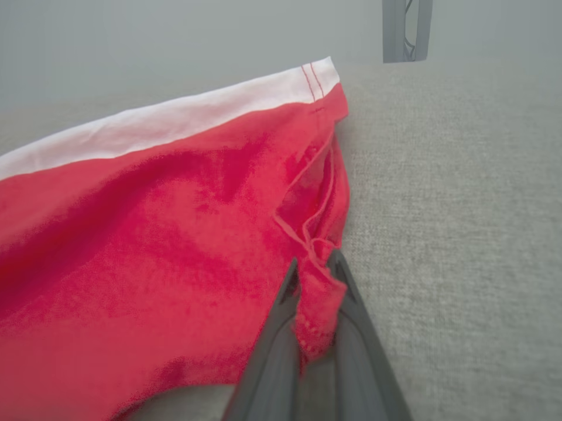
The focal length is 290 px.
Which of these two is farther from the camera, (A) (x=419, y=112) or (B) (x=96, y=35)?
(B) (x=96, y=35)

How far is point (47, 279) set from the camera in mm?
121

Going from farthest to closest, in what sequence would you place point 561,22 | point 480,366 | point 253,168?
1. point 561,22
2. point 253,168
3. point 480,366

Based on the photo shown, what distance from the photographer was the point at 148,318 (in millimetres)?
98

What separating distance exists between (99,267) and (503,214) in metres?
0.15

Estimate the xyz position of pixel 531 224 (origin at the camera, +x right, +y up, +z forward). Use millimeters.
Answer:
(85, -4, 88)

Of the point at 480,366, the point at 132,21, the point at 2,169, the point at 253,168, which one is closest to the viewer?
the point at 480,366

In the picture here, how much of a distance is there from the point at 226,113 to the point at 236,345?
0.389 feet

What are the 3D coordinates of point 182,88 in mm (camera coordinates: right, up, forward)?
(-84, 104, 267)

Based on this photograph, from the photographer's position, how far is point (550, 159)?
0.11m

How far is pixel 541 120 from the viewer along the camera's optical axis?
4.87 inches

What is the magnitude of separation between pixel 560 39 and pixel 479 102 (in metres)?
0.42

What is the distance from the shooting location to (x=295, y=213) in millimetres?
109

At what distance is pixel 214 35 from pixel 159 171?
1.553ft

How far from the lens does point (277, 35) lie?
0.49 meters

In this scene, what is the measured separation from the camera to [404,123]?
146mm

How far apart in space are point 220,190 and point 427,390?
4.13 inches

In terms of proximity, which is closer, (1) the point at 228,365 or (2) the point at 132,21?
(1) the point at 228,365

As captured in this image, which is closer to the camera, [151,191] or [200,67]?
[151,191]

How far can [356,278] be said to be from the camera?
0.09 m

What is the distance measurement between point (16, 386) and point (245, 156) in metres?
0.11

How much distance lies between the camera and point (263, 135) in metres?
0.14

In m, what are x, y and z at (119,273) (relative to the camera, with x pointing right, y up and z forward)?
(-0.061, -0.024, 0.115)
